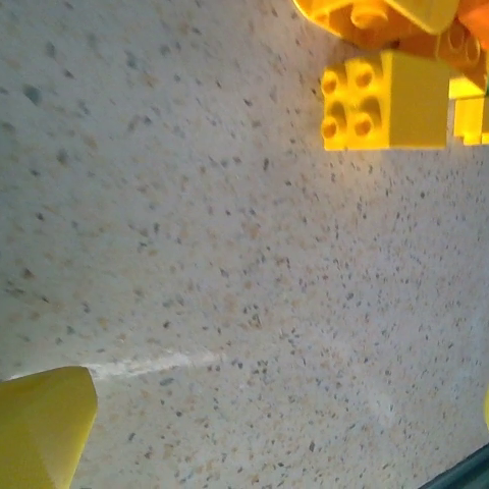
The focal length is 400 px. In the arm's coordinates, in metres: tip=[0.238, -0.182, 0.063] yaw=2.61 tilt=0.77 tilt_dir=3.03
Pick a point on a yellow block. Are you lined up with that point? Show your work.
Yellow block: pixel (390, 102)
Where the gripper would land if it went straight down: (184, 324)
Gap right in the image ≈ 0.061 m
Gap up in the image ≈ 0.073 m
Image right, in the arm's axes = (cos(yaw), sin(yaw)) = (cos(2.61), sin(2.61)) = (-0.862, 0.507)
Image up, in the arm's axes = (-sin(yaw), cos(yaw)) = (-0.507, -0.862)
Move = gap right * image right + gap up * image up = 0.061 * (-0.862, 0.507) + 0.073 * (-0.507, -0.862) = (-0.090, -0.032) m
Goal = tip + move = (0.238, -0.182) + (-0.090, -0.032) = (0.148, -0.214) m
Length of the move = sqrt((-0.090)^2 + (-0.032)^2) = 0.096 m
Lined up (within 0.02 m)? 0.096 >= 0.02, so no
